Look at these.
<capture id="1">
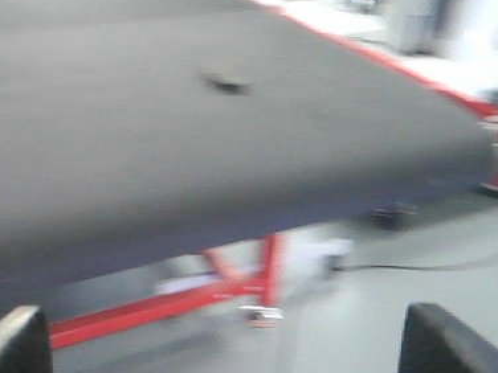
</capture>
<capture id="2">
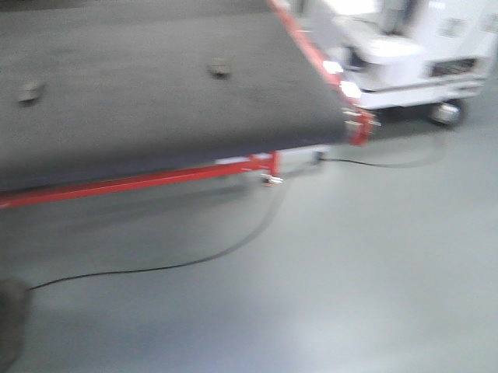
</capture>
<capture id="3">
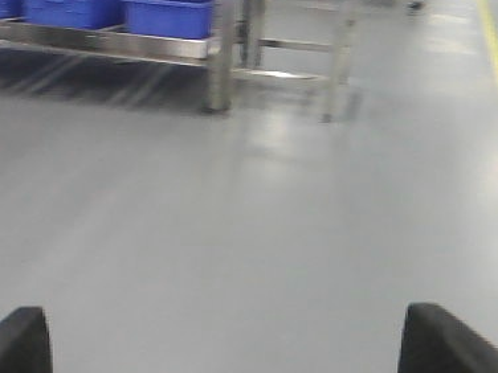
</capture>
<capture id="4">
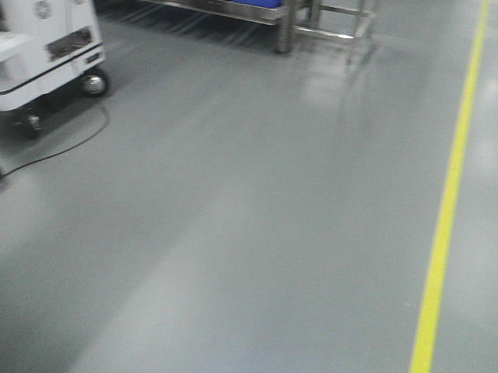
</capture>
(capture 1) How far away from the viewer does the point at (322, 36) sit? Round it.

45 in

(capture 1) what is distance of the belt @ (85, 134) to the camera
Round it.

31 in

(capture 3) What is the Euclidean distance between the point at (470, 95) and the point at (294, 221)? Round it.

61 in

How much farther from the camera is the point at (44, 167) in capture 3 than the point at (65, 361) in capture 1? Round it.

33 in

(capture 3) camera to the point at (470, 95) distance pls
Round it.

127 in

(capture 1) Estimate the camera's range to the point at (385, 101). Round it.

36 in

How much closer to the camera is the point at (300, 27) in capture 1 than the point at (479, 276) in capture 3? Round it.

25 in

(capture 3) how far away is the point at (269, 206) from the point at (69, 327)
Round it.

32 in

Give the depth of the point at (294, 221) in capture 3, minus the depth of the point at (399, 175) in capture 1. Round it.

51 in

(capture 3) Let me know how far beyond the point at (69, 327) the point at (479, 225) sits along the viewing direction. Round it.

21 in

